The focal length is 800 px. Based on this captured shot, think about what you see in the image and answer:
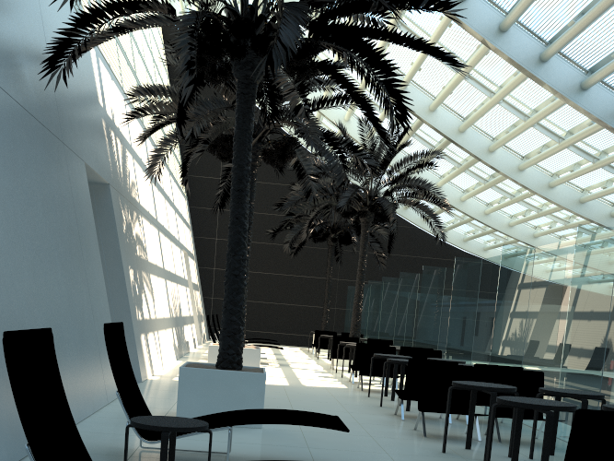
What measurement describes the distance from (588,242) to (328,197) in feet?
39.6

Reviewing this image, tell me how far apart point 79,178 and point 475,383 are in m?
5.91

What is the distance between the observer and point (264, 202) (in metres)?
34.7

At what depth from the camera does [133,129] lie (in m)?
18.4

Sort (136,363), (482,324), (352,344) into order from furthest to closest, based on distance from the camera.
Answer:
(352,344), (482,324), (136,363)

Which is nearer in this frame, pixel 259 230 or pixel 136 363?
pixel 136 363

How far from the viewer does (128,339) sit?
1337 cm

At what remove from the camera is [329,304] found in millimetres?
31328

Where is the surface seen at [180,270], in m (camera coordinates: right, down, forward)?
(-3.89, 1.23, 25.09)

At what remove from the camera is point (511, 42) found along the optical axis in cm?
1642

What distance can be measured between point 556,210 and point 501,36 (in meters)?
9.17

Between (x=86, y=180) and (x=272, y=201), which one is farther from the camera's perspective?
(x=272, y=201)

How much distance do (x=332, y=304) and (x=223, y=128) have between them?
20.9 metres

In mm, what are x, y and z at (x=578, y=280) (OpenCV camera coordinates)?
(3159, 581, 9446)

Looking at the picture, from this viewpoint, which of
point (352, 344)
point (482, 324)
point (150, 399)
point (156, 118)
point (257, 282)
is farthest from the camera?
point (257, 282)

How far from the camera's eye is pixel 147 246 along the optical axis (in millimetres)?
17450

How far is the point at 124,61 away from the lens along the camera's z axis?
62.8ft

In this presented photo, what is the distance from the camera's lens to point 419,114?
73.6 ft

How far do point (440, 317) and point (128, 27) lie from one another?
9936 mm

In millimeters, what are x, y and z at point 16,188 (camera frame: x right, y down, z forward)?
(-2716, -373, 7764)

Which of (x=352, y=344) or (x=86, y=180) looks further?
(x=352, y=344)

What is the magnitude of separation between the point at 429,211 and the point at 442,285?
5863 millimetres

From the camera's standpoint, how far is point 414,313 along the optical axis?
20.7 metres
